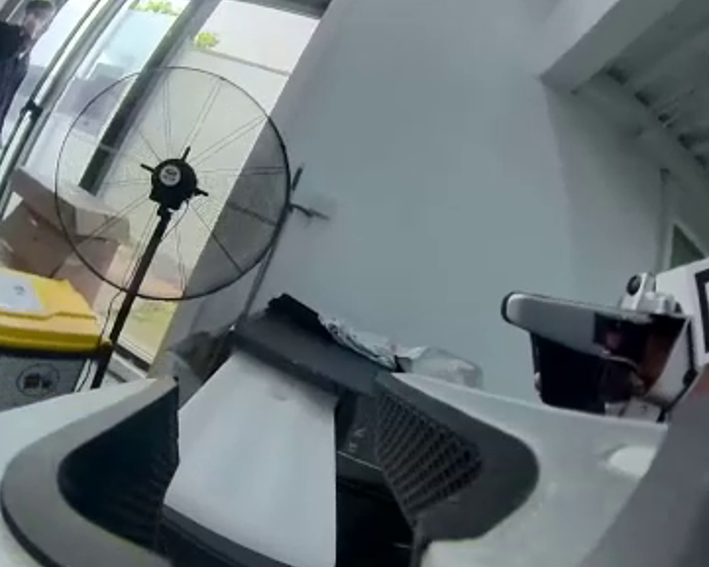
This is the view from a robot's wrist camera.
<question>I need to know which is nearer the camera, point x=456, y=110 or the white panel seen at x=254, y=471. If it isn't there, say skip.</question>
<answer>white panel seen at x=254, y=471</answer>
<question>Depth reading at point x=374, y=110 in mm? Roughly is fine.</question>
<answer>1197</answer>
